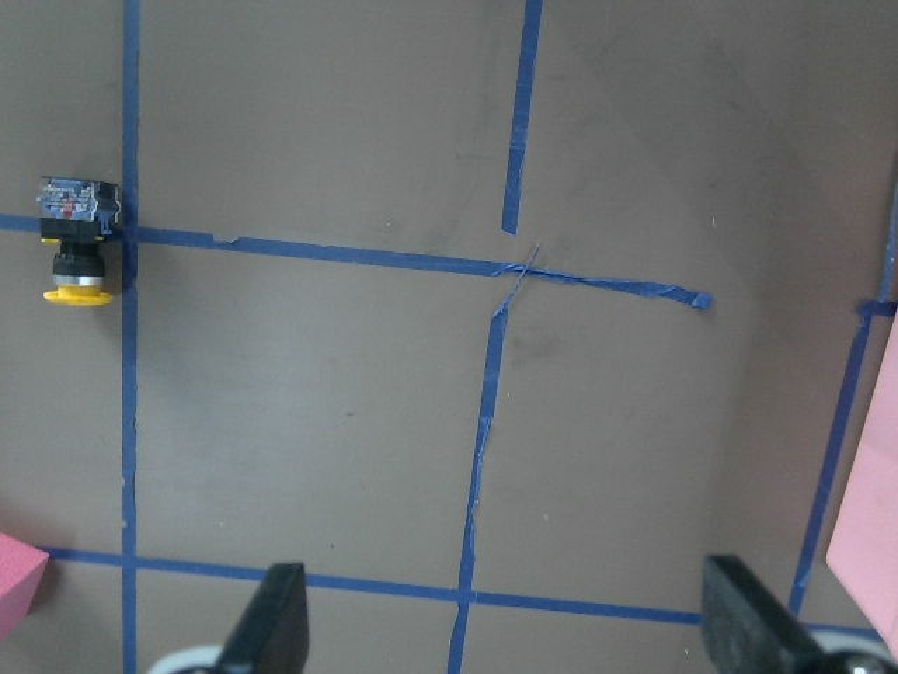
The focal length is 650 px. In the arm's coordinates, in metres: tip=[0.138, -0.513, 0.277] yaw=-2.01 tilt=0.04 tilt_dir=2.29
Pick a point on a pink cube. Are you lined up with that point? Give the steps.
Pink cube: at (23, 562)
Where the gripper would land: (478, 369)
Gap right in the image ≈ -0.319 m
Gap up in the image ≈ -0.130 m
Image right, in the arm's axes = (cos(yaw), sin(yaw)) = (cos(-2.01), sin(-2.01)) = (-0.425, -0.905)
Image up, in the arm's axes = (-sin(yaw), cos(yaw)) = (0.905, -0.425)
Move = gap right × image right + gap up × image up = -0.319 × (-0.425, -0.905) + (-0.130) × (0.905, -0.425) = (0.018, 0.344) m
New position = tip + move = (0.138, -0.513) + (0.018, 0.344) = (0.156, -0.169) m
Length of the move = √(0.018² + 0.344²) = 0.344 m
Lined up (within 0.02 m)? 0.344 ≥ 0.02, so no
